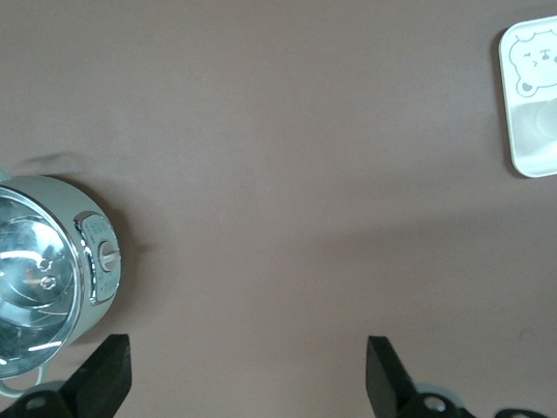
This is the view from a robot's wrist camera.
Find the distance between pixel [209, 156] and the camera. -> 59.2 cm.
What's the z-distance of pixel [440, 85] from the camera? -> 58.4 cm.
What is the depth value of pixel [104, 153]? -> 59.0 cm.
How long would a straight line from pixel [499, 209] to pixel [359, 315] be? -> 26.4 cm.
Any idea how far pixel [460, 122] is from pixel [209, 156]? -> 37.2 cm.
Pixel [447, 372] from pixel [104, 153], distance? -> 62.6 cm.
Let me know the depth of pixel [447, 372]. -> 62.9 cm.
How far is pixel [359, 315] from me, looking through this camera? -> 61.9 cm.
